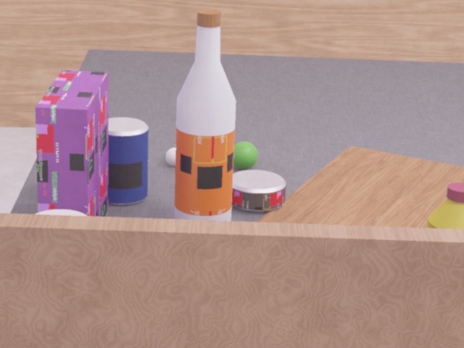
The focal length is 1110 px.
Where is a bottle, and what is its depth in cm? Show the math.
Location: (205, 131)
Opposite edges: (176, 113), (235, 115)
Size in the image = √((235 - 176)² + (115 - 113)²) = 59 px
Physical size ≈ 7.5 cm
Distance = focal length × physical size / size in the image = 1110 × 7.5 / 59 = 141.1 cm
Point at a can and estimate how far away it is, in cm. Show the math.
Location: (127, 161)
Opposite edges: (128, 117), (128, 205)
Size in the image = 205 - 117 = 88 px
Physical size ≈ 12.5 cm
Distance = focal length × physical size / size in the image = 1110 × 12.5 / 88 = 157.7 cm
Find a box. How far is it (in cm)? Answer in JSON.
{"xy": [73, 144], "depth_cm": 135.7}
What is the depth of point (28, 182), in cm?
164.4
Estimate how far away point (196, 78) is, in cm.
140.0
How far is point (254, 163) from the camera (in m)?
1.72
